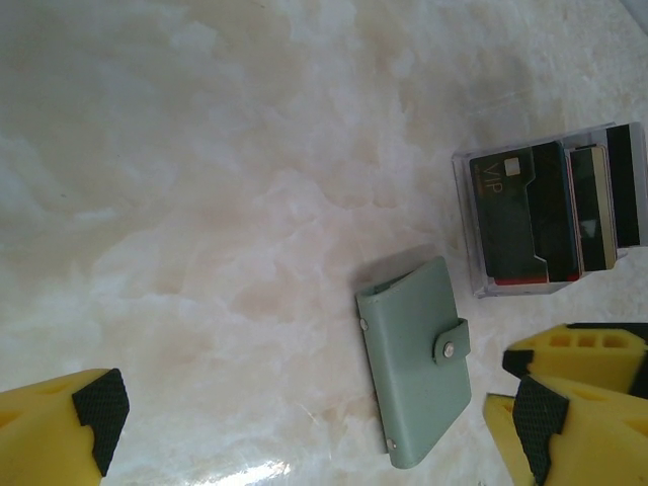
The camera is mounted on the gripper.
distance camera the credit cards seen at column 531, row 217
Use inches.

Around 10.4 in

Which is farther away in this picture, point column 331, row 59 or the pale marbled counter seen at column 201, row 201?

Point column 331, row 59

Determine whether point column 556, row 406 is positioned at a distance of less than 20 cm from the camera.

Yes

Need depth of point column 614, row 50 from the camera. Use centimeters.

Around 47.2 cm

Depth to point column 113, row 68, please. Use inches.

Around 5.9 in

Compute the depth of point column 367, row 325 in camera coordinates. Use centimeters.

Around 21.5 cm

